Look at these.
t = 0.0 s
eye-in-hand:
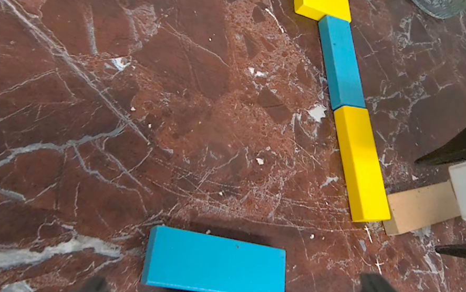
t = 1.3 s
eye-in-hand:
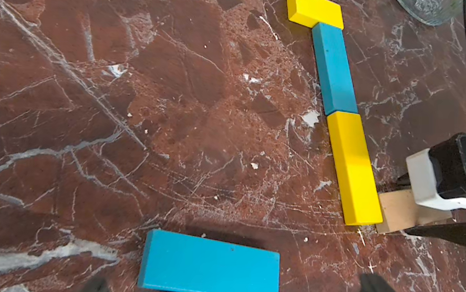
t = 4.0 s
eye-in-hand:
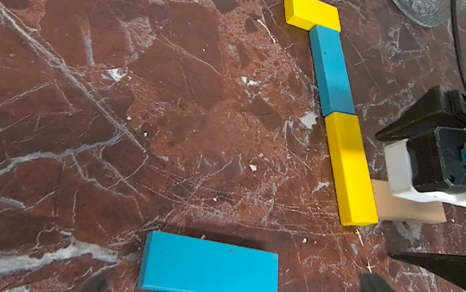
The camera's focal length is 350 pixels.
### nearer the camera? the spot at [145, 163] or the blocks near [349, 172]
I'd say the spot at [145, 163].

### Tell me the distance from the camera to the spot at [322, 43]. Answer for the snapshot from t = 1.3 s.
Around 33.9 centimeters.

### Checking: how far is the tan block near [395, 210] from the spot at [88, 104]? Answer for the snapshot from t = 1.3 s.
The distance is about 25.8 centimeters.

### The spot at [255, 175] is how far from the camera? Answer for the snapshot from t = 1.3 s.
It's roughly 27.9 centimeters from the lens.

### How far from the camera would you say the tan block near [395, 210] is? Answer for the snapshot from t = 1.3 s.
30.9 centimeters, roughly.

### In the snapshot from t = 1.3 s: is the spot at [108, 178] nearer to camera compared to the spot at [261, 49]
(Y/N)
Y

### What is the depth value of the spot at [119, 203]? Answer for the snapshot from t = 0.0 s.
The depth is 22.3 centimeters.

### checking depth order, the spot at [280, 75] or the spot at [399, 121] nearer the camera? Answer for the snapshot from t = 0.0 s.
The spot at [280, 75], by the look of it.

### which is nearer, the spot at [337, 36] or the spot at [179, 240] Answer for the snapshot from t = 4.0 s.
The spot at [179, 240] is closer to the camera.

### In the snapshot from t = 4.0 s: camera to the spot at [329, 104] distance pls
The camera is 32.7 centimeters from the spot at [329, 104].

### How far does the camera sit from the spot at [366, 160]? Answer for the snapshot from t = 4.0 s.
It's 34.6 centimeters away.

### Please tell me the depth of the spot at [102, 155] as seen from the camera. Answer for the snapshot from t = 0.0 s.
Around 22.5 centimeters.

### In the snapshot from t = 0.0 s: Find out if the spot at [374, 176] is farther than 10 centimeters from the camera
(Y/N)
Y

